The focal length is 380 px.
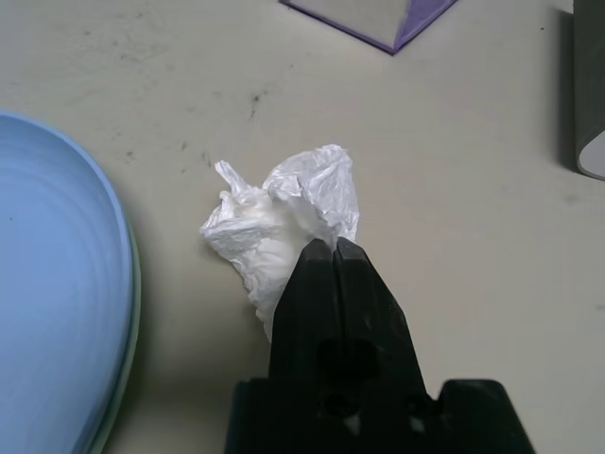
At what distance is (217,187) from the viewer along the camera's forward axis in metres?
0.177

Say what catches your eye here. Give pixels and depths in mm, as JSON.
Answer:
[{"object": "tissue wad", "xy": [285, 213], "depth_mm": 126}, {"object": "pale green plate", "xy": [121, 379], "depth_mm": 119}]

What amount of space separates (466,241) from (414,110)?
0.276 ft

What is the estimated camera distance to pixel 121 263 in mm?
132

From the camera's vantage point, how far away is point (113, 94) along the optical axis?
0.211 meters

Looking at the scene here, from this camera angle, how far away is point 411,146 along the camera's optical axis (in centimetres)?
19.2

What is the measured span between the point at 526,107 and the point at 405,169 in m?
0.089

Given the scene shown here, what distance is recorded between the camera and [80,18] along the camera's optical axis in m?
0.250

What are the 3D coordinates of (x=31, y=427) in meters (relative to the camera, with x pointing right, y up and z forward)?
(-0.085, -0.063, 0.116)

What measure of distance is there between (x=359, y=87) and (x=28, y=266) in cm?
18.5

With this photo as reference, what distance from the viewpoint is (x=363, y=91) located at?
0.700 ft

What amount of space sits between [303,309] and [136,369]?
8.5 cm

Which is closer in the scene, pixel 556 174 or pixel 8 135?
pixel 8 135

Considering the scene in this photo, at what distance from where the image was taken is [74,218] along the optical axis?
0.150 m

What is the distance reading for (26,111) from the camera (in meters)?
0.204

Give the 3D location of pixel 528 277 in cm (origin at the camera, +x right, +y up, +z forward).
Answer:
(9.5, -2.0, 15.5)

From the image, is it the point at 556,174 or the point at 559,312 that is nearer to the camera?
the point at 559,312

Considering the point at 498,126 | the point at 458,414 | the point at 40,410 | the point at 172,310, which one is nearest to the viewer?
the point at 458,414
